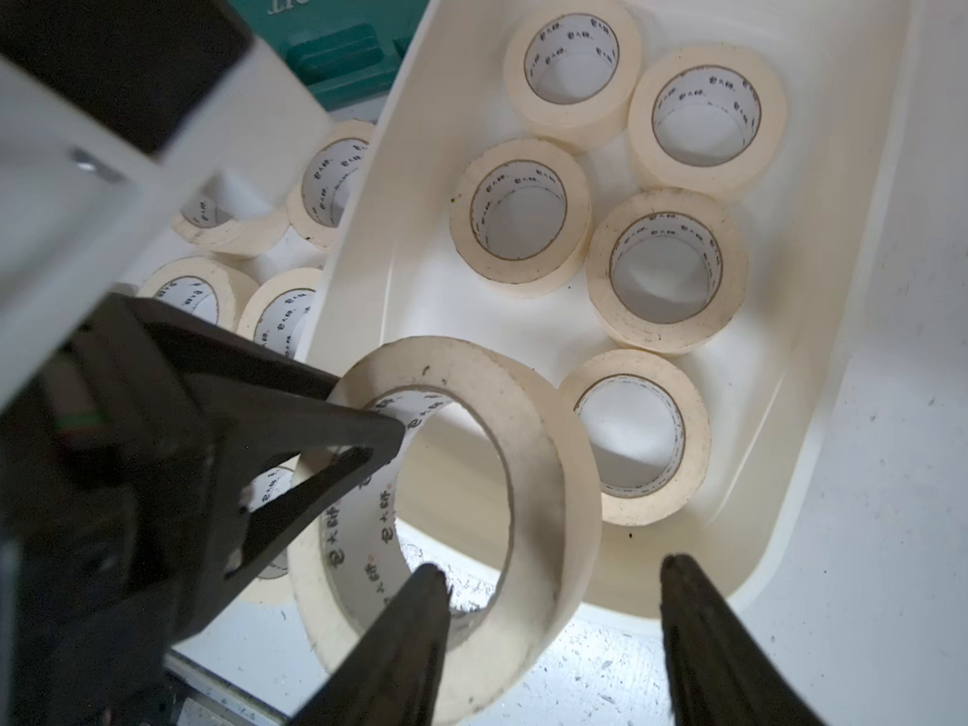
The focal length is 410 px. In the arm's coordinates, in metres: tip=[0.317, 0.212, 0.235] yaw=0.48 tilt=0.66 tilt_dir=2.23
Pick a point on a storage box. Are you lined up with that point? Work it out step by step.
Storage box: at (794, 440)
Going straight down, the gripper lands at: (556, 562)
Gap right in the image ≈ 0.120 m
Gap up in the image ≈ 0.032 m
Image right, in the arm's axes = (cos(yaw), sin(yaw)) = (cos(0.48), sin(0.48)) = (0.887, 0.462)
Image up, in the arm's axes = (-sin(yaw), cos(yaw)) = (-0.462, 0.887)
Move = gap right × image right + gap up × image up = 0.120 × (0.887, 0.462) + 0.032 × (-0.462, 0.887) = (0.092, 0.084) m
New position = tip + move = (0.317, 0.212) + (0.092, 0.084) = (0.409, 0.296) m
Distance to move = √(0.092² + 0.084²) = 0.125 m
Lined up (within 0.02 m)? 0.125 ≥ 0.02, so no
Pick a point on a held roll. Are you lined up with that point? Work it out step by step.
Held roll: at (542, 452)
Going straight down, the gripper lands at: (556, 562)
Gap right in the image ≈ -0.004 m
Gap up in the image ≈ 0.029 m
Image right, in the arm's axes = (cos(yaw), sin(yaw)) = (cos(0.48), sin(0.48)) = (0.887, 0.462)
Image up, in the arm's axes = (-sin(yaw), cos(yaw)) = (-0.462, 0.887)
Move = gap right × image right + gap up × image up = -0.004 × (0.887, 0.462) + 0.029 × (-0.462, 0.887) = (-0.017, 0.024) m
New position = tip + move = (0.317, 0.212) + (-0.017, 0.024) = (0.300, 0.236) m
Distance to move = √((-0.017)² + 0.024²) = 0.029 m
Lined up (within 0.02 m)? 0.029 ≥ 0.02, so no
